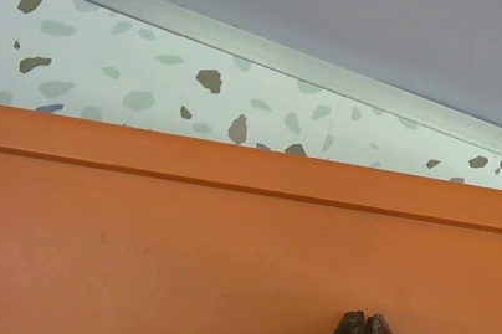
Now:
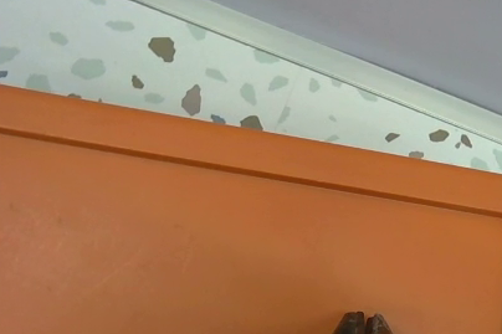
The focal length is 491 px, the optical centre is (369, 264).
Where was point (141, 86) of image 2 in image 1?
[189, 116]
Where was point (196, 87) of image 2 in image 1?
[242, 117]
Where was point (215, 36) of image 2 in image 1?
[260, 68]
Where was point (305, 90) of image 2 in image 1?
[347, 118]
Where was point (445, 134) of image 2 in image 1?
[484, 161]
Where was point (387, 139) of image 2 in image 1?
[427, 166]
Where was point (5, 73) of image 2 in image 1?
[61, 106]
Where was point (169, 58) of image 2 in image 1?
[216, 90]
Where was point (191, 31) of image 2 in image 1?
[237, 64]
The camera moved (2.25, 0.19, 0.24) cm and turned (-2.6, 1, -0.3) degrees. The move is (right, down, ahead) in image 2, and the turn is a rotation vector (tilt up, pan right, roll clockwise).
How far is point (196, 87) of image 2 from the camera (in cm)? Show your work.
In image 1: (242, 117)
Lens distortion: small
Corrected for the turn = (242, 117) rotated by (2.6, -1, 0.3) degrees = (232, 91)
Parallax in x = 232 - 196 = 36 px
Pixels from centre = 232 - 369 = -137 px
Depth = (focal length × move right - pixels from centre × move ahead) / parallax = (491 × 2.25 - (-137) × 0.24) / 36 = (1104.75 - (-32.88)) / 36 = 1137.63 / 36 = 31.6 cm
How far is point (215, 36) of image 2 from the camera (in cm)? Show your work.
In image 1: (260, 68)
Lens distortion: small
Corrected for the turn = (260, 68) rotated by (2.6, -1, 0.3) degrees = (250, 40)
Parallax in x = 250 - 215 = 35 px
Pixels from centre = 250 - 369 = -119 px
Depth = (focal length × move right - pixels from centre × move ahead) / parallax = (491 × 2.25 - (-119) × 0.24) / 35 = (1104.75 - (-28.56)) / 35 = 1133.31 / 35 = 32.4 cm
